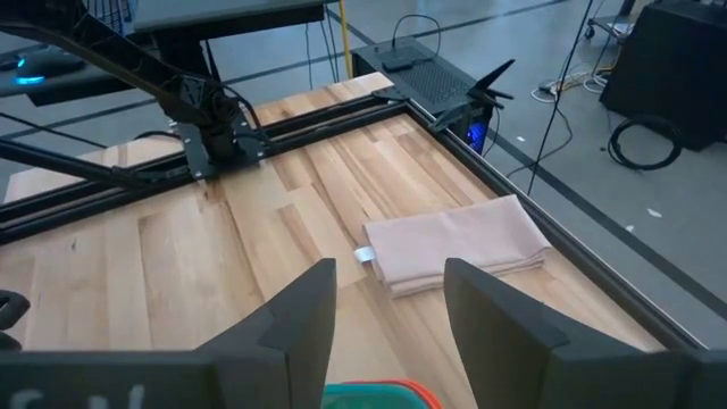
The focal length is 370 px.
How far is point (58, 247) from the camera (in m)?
0.54
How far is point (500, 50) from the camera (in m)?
2.85
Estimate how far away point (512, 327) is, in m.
0.07
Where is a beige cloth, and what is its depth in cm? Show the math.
Location: (485, 233)
Edges: (373, 261), (536, 227)
Span in pixels = √((536 − 373)² + (261 − 227)²) = 167 px
Physical span ≈ 23.0 cm
Distance from the camera = focal length × physical span ÷ span in pixels = 370 × 23.0 ÷ 167 = 51.0 cm
